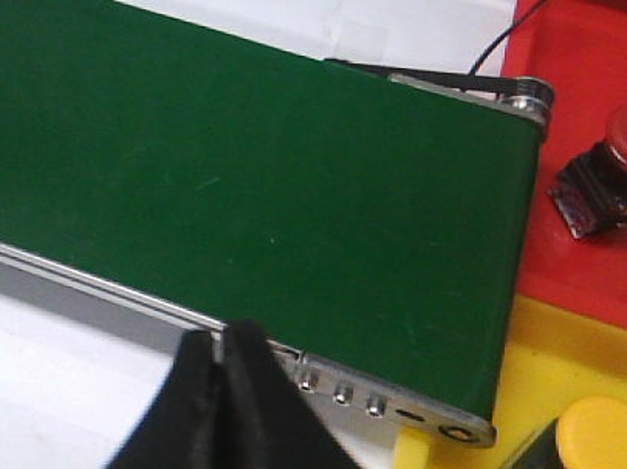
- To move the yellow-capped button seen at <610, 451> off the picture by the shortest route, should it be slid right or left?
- right
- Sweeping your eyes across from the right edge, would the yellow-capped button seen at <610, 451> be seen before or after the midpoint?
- before
